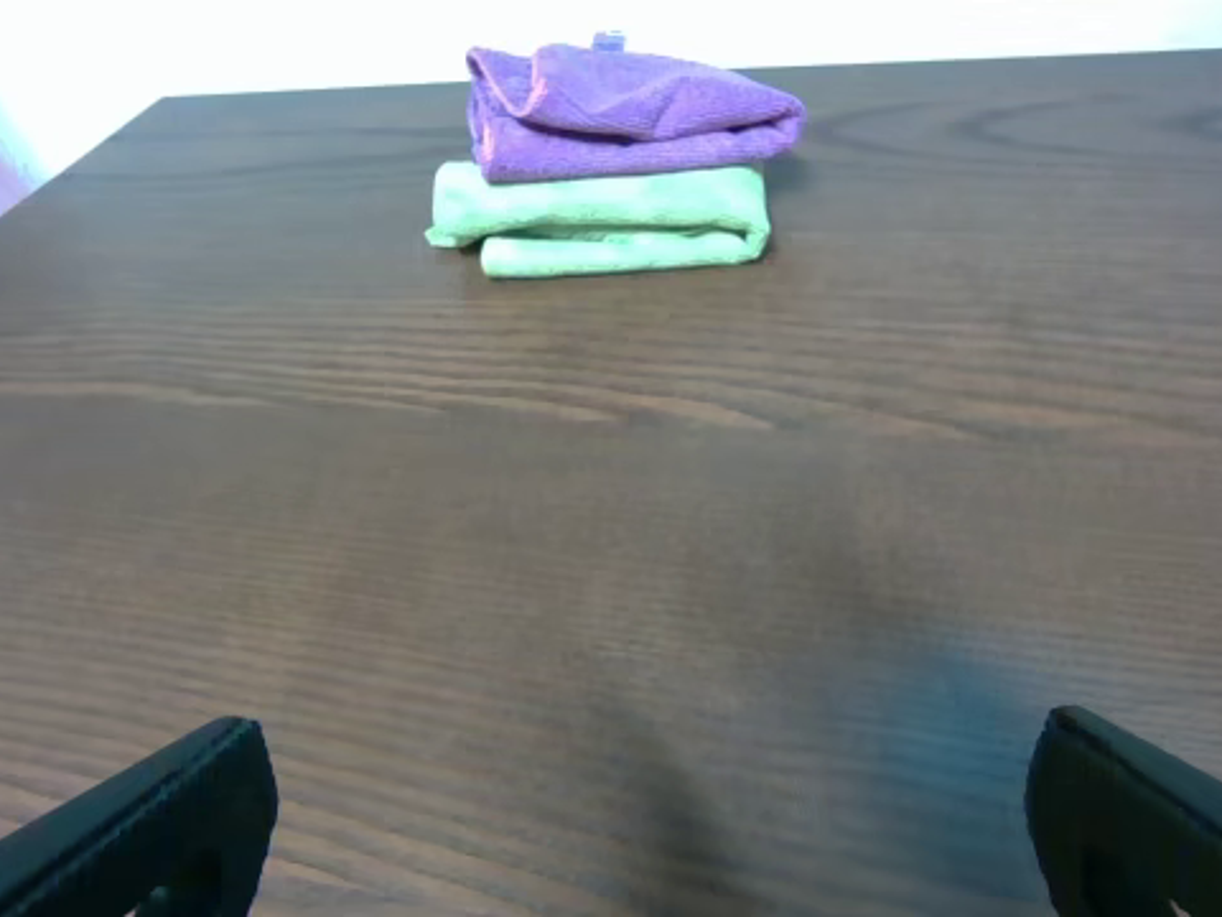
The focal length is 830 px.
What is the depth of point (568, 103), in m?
0.365
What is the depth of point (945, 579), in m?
0.261
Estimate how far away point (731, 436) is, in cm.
31.8
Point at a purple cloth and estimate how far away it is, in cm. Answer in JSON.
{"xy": [586, 113], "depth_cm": 36.7}
